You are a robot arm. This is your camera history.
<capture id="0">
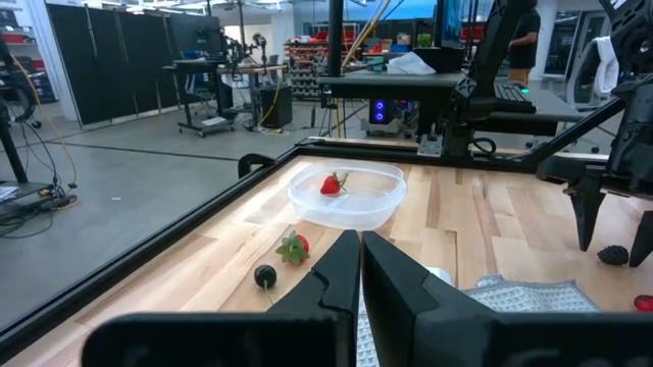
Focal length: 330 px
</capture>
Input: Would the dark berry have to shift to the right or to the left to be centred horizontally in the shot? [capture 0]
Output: left
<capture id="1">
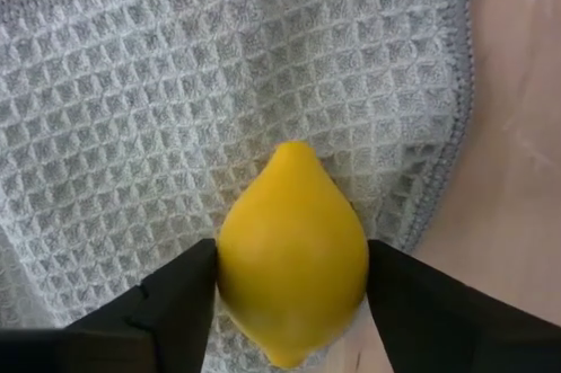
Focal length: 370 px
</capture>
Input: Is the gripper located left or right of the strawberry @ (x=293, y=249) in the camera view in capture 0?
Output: right
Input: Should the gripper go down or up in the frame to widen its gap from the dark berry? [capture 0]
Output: up
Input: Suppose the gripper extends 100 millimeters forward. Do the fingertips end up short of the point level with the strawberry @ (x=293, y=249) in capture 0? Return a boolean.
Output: true
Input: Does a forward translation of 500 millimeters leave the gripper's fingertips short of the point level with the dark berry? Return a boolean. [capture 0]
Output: false
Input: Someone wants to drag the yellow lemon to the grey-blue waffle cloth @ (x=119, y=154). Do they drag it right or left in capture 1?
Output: left
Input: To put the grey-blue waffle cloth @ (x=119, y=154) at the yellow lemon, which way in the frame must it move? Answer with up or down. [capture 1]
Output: down
